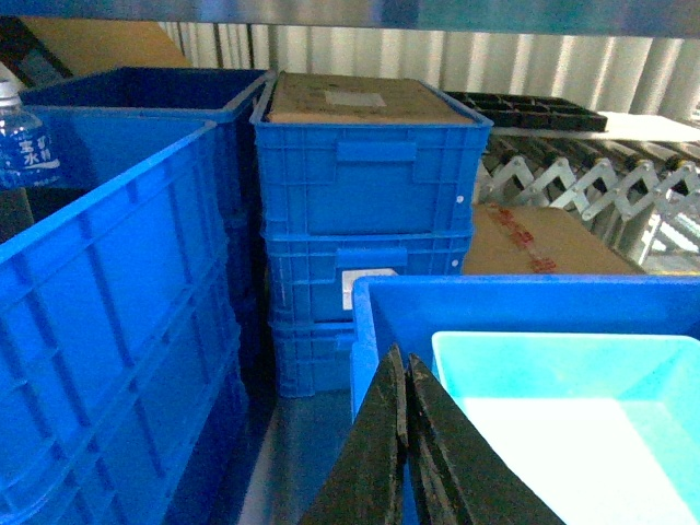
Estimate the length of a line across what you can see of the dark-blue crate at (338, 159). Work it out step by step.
Real size ≈ 29.6 cm
Opposite edges: (259, 159), (478, 159)
Size in pixels = 478 - 259 = 219 px
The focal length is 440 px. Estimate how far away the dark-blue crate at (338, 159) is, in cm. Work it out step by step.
Depth = focal length · real size / size in pixels = 440 · 29.6 / 219 = 59.5 cm
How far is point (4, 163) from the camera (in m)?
0.490
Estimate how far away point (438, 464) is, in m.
0.073
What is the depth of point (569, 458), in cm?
49.1
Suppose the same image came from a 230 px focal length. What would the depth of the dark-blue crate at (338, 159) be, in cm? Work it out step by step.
Depth = focal length · real size / size in pixels = 230 · 29.6 / 219 = 31.1 cm
